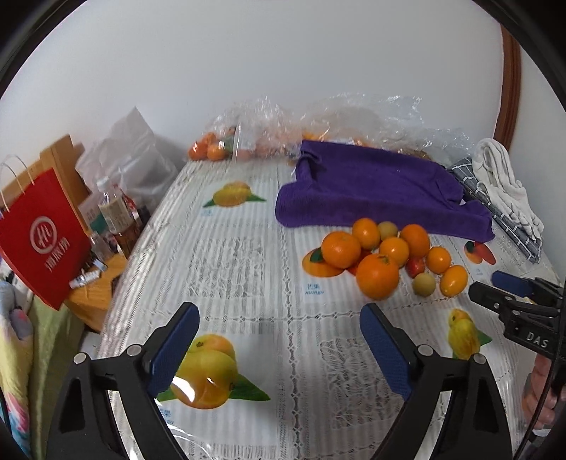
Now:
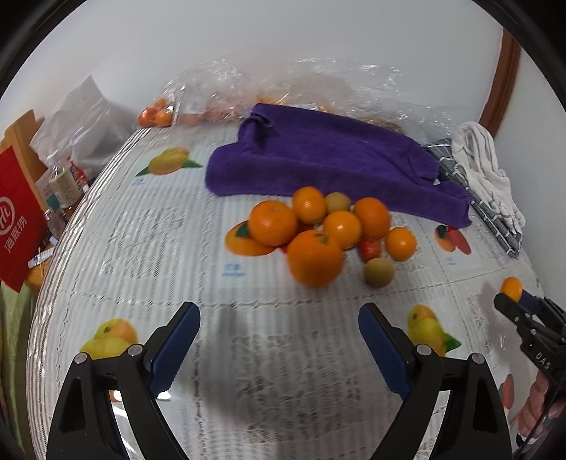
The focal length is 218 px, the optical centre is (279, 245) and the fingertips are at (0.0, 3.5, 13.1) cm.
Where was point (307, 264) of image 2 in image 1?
[373, 281]
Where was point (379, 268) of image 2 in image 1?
[424, 281]
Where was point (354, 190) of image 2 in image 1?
[398, 218]
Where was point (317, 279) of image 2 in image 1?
[380, 292]
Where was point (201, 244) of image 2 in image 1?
[283, 269]
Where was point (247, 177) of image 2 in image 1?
[312, 211]
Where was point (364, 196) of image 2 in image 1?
[408, 223]
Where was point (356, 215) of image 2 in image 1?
[404, 239]
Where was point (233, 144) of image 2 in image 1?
[296, 182]
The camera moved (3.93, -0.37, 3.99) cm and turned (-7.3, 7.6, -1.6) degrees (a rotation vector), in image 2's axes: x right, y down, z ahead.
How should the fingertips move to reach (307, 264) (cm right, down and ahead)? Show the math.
In image 1: (373, 281)
Lens distortion: too large to triangulate
Estimated depth ≈ 14.6 cm
Right of the camera = (x − centre x) × depth ÷ focal length = (307 − 279) × 14.6 ÷ 218 = 1.9 cm
Down from the camera = (y − centre y) × depth ÷ focal length = (264 − 245) × 14.6 ÷ 218 = 1.3 cm
From the fingertips = (right, down, depth) − fingertips = (1.9, 1.3, 14.6) − (0.0, 3.5, 13.1) = (1.9, -2.2, 1.5) cm
Between the fingers? no
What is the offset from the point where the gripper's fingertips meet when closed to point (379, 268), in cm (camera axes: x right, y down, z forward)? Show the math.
In image 1: (424, 281)
Lens distortion: too large to triangulate
Estimated depth ≈ 16.1 cm
Right of the camera ≈ 8.0 cm
Down from the camera ≈ 1.8 cm
From the fingertips = (right, down, depth) − fingertips = (8.0, 1.8, 16.1) − (0.0, 3.5, 13.1) = (8.0, -1.7, 3.0) cm
Between the fingers? no
